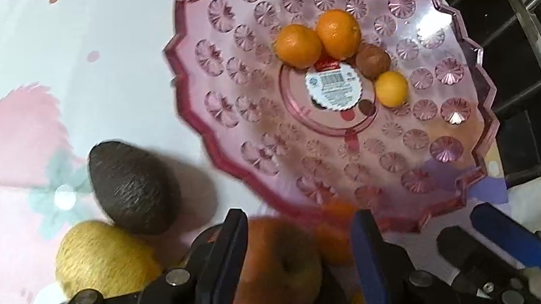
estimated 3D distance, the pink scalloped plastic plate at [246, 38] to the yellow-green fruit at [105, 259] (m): 0.201
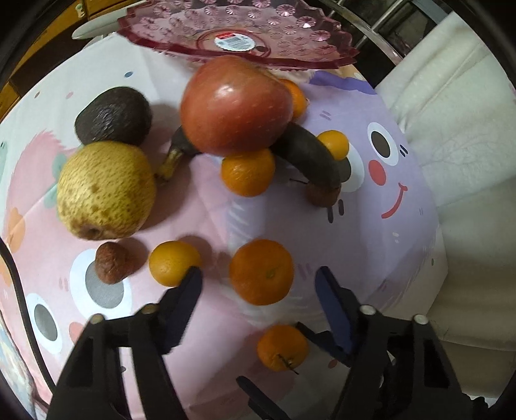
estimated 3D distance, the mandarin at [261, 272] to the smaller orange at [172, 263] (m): 0.056
